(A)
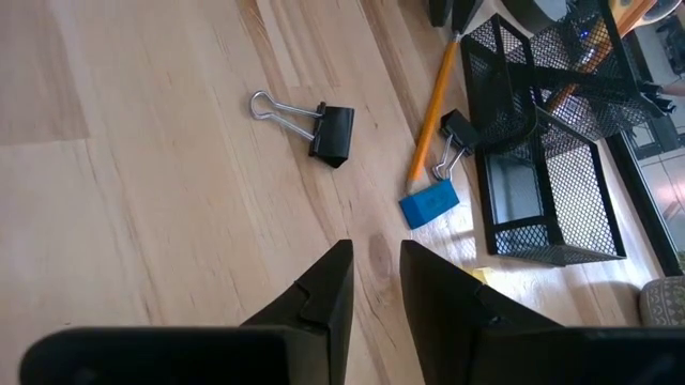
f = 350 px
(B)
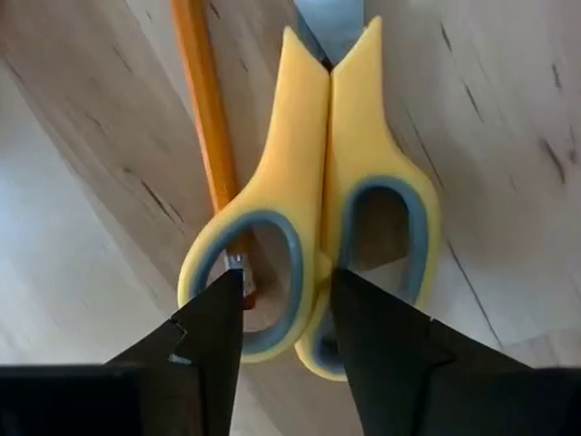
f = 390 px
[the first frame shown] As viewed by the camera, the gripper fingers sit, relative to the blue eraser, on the left.
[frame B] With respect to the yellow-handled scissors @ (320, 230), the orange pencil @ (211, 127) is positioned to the left in the frame.
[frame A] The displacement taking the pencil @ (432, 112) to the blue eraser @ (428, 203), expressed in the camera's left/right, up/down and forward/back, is 1 cm left, 7 cm down and 4 cm back.
